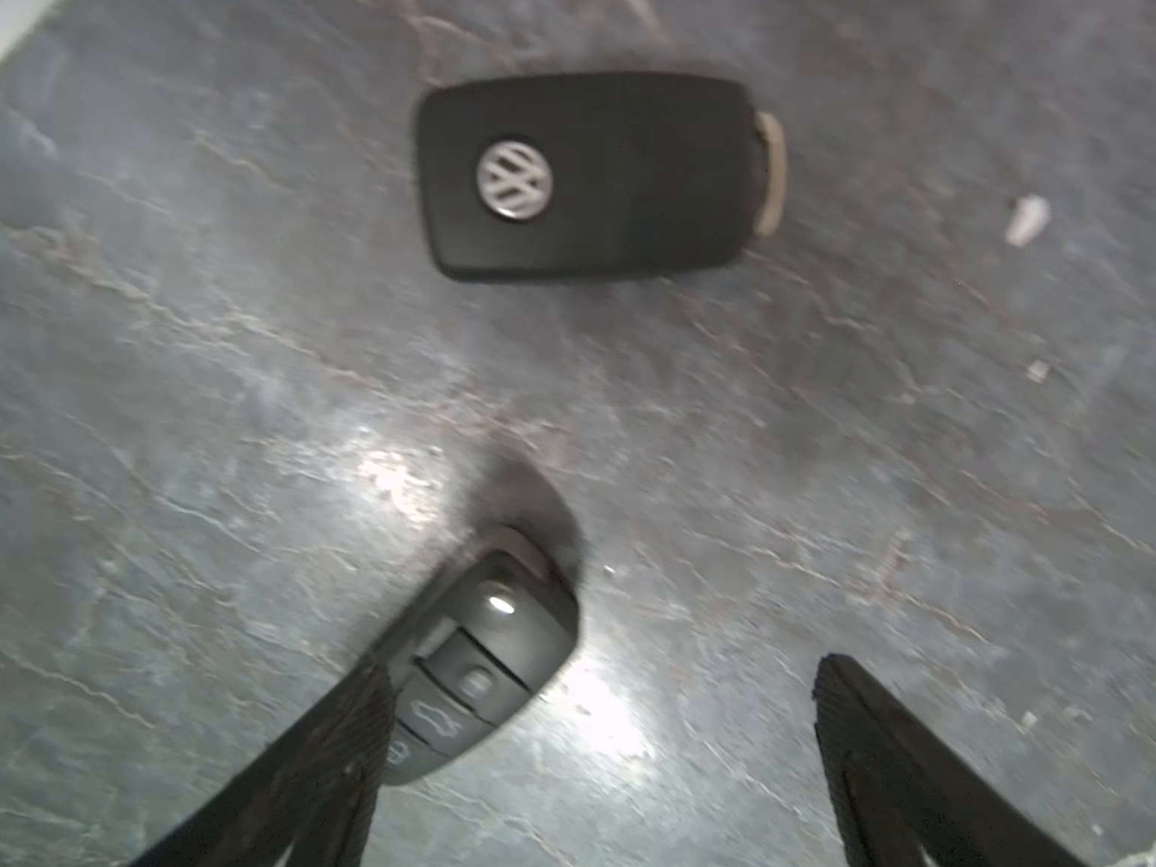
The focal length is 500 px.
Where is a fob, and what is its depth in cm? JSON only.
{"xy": [578, 174], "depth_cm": 9.3}
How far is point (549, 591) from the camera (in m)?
0.111
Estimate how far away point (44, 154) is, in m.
0.100
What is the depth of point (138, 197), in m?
0.103
